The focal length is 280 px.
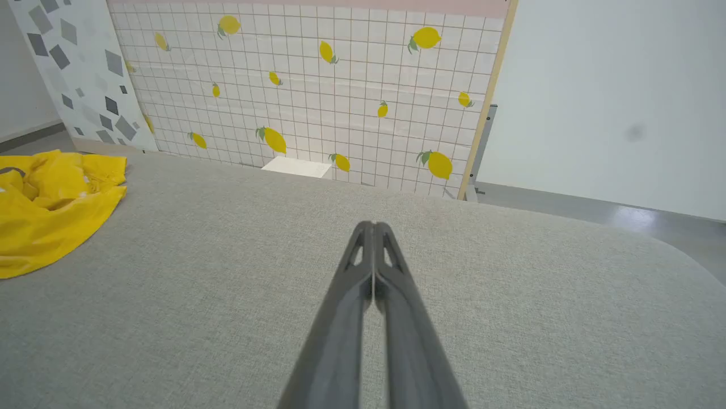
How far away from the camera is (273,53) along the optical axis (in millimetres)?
847

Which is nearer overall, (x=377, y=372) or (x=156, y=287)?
(x=377, y=372)

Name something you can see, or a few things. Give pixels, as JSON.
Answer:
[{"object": "shirt", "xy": [45, 210]}]

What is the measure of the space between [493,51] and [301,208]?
0.66 meters

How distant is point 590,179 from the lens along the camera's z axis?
0.98 meters

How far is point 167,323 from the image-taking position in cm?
23.2

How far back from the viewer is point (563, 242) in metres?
0.35

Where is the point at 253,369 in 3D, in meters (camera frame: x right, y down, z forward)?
(-0.082, 0.124, 0.206)

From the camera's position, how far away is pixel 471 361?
0.22m

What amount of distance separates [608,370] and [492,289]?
0.10 meters

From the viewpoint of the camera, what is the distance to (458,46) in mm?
722

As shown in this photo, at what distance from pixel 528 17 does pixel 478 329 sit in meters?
0.93

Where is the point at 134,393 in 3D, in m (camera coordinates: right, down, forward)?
(-0.162, 0.136, 0.190)

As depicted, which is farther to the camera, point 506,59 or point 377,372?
point 506,59

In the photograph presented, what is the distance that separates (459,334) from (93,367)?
0.944 feet

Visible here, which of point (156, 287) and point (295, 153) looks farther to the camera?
point (295, 153)

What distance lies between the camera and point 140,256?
0.29m

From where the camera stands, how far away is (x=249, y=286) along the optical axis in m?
0.27
